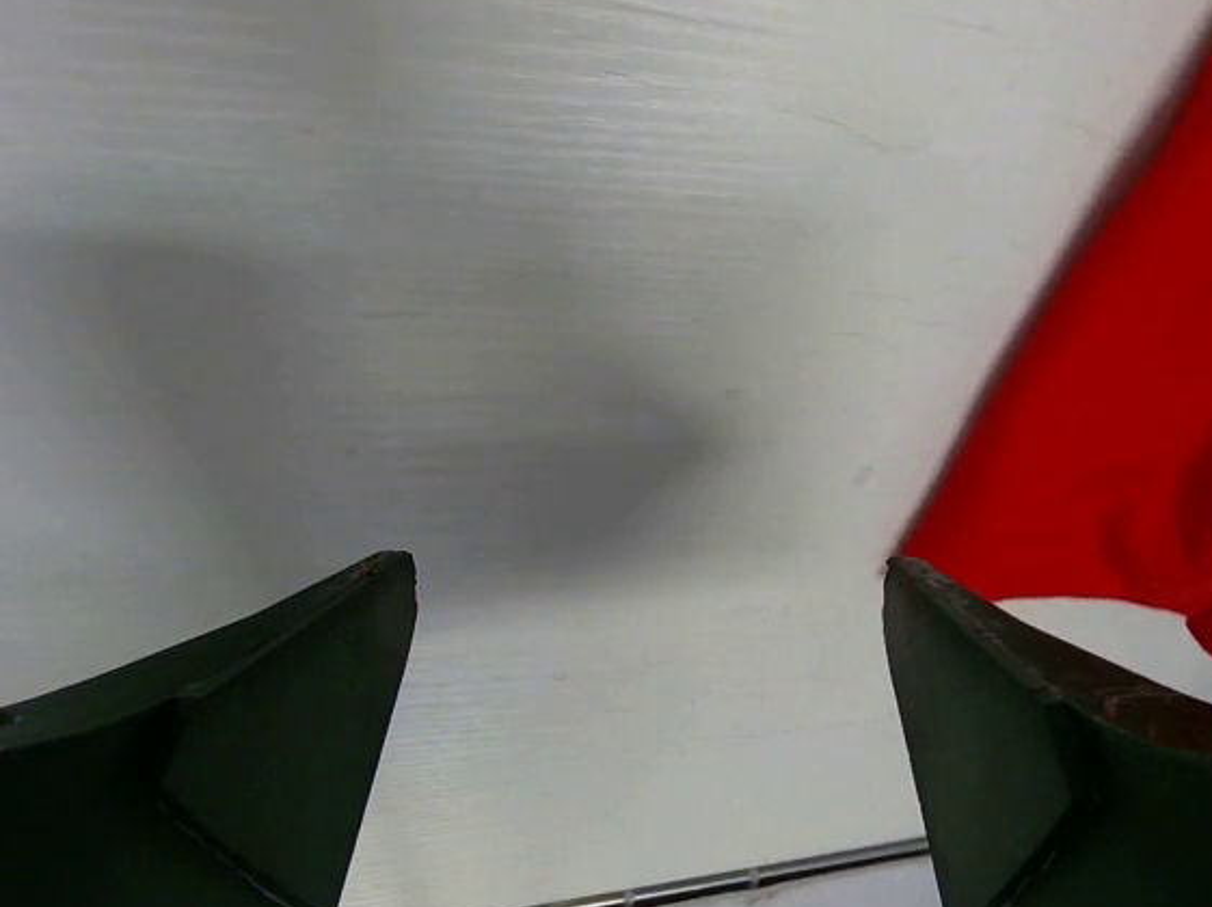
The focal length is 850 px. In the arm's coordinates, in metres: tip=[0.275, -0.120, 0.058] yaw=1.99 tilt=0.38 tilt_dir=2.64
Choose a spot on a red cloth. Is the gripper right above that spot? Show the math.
Red cloth: at (1174, 448)
Going straight down, the gripper lands at: (587, 428)
Offset right in the image ≈ 0.164 m
Offset up in the image ≈ -0.033 m
Image right, in the arm's axes = (cos(yaw), sin(yaw)) = (cos(1.99), sin(1.99)) = (-0.407, 0.913)
Image up, in the arm's axes = (-sin(yaw), cos(yaw)) = (-0.913, -0.407)
Move = offset right * image right + offset up * image up = 0.164 * (-0.407, 0.913) + (-0.033) * (-0.913, -0.407) = (-0.037, 0.163) m
New position = tip + move = (0.275, -0.120) + (-0.037, 0.163) = (0.238, 0.043) m
Length of the move = sqrt((-0.037)^2 + 0.163^2) = 0.167 m
Lined up (within 0.02 m)? 0.167 >= 0.02, so no
